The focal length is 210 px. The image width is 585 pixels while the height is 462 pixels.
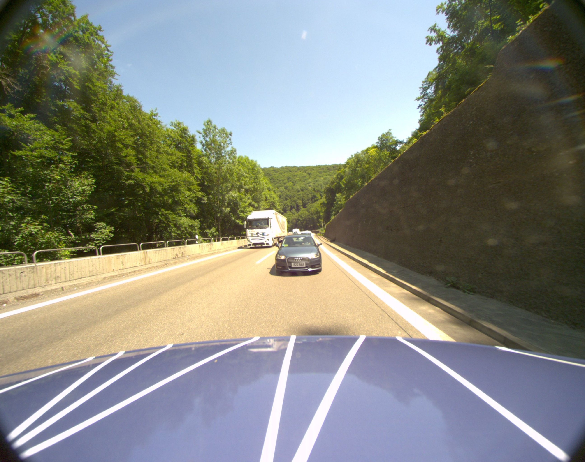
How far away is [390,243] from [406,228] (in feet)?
3.79

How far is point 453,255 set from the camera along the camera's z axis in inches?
193

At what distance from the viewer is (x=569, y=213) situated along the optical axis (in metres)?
2.90

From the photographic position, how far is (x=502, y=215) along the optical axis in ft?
12.8

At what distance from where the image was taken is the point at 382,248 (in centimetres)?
927

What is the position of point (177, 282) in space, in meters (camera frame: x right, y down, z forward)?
(-4.13, 1.77, 7.31)

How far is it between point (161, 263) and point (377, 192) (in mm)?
12985

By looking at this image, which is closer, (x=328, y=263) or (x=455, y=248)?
(x=455, y=248)

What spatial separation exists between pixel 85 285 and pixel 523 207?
11.5 meters

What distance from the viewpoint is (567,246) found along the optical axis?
9.31ft

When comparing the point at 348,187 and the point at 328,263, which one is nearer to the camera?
the point at 328,263

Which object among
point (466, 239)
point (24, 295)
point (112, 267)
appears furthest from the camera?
point (112, 267)

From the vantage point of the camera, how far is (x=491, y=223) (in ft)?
13.4

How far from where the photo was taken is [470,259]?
4.35 meters

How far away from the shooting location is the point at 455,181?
5425 mm

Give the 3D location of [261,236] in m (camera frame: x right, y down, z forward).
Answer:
(-3.19, 0.37, 20.39)

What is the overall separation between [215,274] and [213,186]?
22.5 metres

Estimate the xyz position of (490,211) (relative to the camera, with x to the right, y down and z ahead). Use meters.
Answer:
(4.00, -0.44, 4.18)

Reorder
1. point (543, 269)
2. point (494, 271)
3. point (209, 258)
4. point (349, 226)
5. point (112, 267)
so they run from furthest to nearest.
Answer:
1. point (349, 226)
2. point (209, 258)
3. point (112, 267)
4. point (494, 271)
5. point (543, 269)

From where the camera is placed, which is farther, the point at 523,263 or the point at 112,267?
the point at 112,267

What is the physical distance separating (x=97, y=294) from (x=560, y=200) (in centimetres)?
1067

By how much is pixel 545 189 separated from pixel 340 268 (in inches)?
256

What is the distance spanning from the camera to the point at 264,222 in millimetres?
22569
